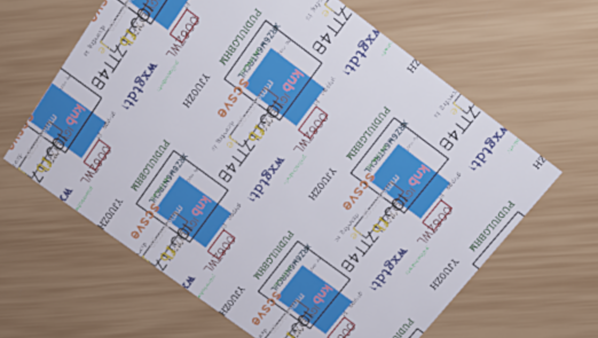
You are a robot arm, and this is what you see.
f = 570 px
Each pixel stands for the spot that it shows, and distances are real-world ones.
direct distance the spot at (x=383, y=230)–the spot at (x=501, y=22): 14.8 cm
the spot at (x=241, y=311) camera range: 38.7 cm
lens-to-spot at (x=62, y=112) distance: 36.5 cm
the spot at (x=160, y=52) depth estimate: 36.2 cm
